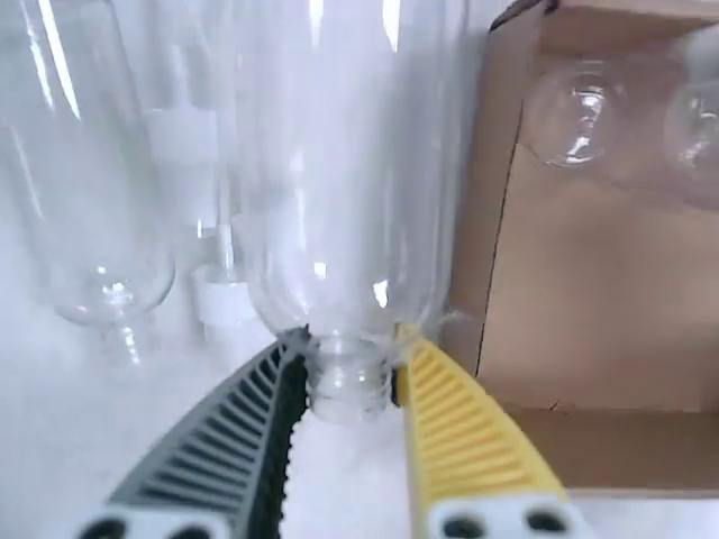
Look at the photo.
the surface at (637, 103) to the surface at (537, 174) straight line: 4.6 cm
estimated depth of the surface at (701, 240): 21.2 cm
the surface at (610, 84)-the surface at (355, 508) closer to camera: the surface at (610, 84)
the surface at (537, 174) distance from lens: 20.0 cm
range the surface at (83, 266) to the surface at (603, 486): 20.8 cm
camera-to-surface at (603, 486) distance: 18.2 cm
